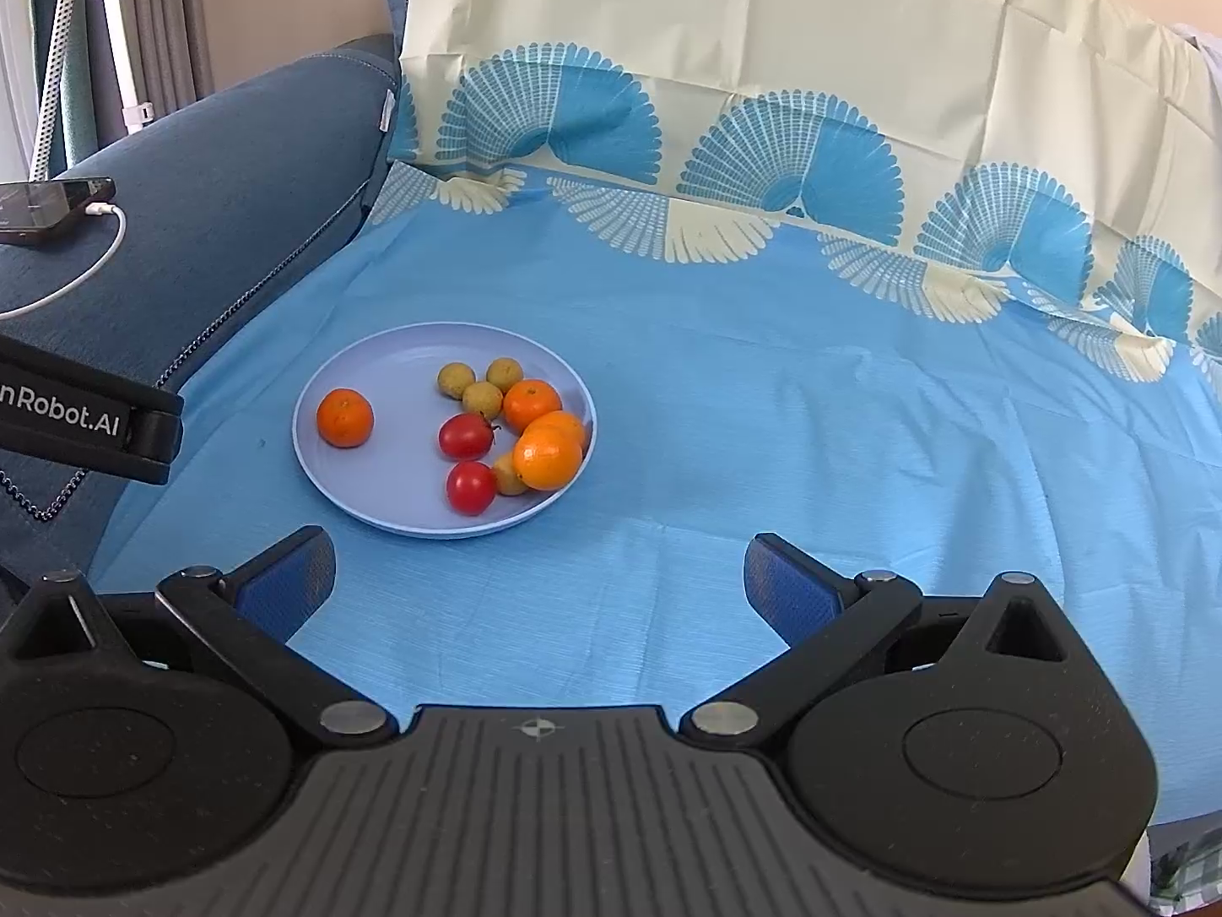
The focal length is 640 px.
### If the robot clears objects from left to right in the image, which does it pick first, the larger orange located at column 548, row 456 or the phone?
the phone

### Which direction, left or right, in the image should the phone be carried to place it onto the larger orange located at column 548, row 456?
right

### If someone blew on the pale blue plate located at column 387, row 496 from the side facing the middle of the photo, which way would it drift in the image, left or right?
left

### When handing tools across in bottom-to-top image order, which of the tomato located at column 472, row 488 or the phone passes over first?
the tomato

